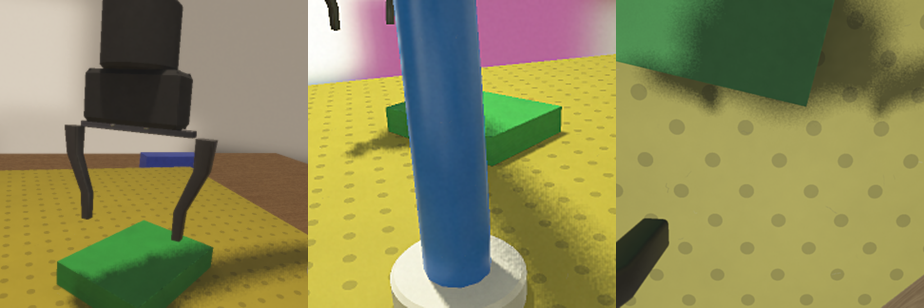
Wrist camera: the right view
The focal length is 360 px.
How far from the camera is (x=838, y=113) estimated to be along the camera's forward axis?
0.238 m

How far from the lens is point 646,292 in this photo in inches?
10.98

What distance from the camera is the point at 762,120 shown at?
0.240 m

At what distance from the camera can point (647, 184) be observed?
0.830 feet

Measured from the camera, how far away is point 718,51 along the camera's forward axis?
193 mm

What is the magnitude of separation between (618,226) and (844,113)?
179 mm

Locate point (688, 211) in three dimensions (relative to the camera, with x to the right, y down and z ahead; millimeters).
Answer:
(-58, 41, 259)

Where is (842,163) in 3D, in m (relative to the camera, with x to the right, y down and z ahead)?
(0.050, 0.007, 0.248)

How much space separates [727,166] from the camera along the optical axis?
0.249 m

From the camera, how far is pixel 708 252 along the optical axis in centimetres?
26.9

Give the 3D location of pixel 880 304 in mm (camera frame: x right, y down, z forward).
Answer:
(87, 118, 282)

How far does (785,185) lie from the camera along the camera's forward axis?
253mm

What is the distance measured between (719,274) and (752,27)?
181 mm

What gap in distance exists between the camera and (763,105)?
23.7 cm

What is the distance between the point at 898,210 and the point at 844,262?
57 millimetres
